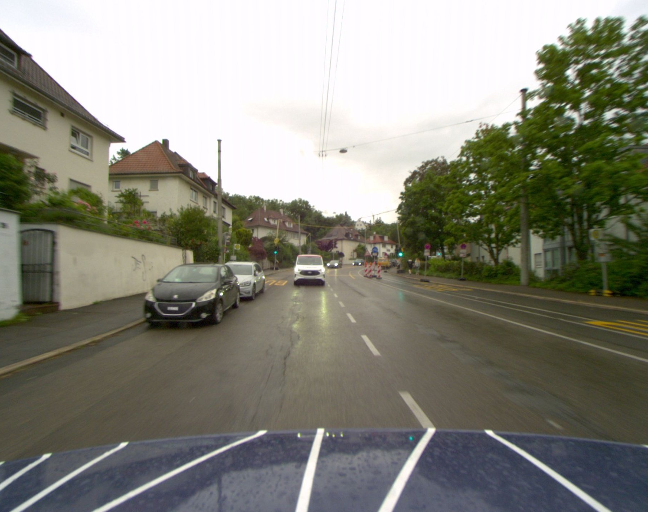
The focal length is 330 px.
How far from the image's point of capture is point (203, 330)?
25.3ft

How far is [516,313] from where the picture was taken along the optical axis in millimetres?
9804

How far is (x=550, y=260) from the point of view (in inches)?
992

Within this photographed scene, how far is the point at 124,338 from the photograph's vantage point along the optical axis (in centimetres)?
697

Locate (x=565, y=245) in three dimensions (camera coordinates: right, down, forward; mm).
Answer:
(17317, -754, 23673)

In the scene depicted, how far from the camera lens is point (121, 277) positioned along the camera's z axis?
37.5 ft

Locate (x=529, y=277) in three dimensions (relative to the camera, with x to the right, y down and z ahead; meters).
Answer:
(10.47, 1.13, 16.78)

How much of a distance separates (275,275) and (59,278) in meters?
21.6

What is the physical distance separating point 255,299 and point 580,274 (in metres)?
13.6

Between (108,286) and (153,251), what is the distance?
11.5ft

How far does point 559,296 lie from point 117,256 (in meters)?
16.9

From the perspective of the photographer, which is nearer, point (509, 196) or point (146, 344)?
point (146, 344)

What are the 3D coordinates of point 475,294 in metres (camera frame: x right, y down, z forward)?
(6.99, 1.80, 15.10)

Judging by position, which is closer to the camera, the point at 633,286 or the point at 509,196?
the point at 633,286

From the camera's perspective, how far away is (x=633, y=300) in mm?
11317

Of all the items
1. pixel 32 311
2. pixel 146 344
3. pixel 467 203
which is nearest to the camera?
pixel 146 344

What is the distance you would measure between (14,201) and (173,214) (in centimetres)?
1476

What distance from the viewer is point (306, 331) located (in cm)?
777

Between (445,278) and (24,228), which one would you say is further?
(445,278)

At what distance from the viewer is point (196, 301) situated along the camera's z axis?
7.39m

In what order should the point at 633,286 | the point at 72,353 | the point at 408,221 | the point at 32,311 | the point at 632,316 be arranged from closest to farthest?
1. the point at 72,353
2. the point at 32,311
3. the point at 632,316
4. the point at 633,286
5. the point at 408,221

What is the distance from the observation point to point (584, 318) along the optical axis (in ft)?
28.8

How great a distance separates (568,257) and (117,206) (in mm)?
36595
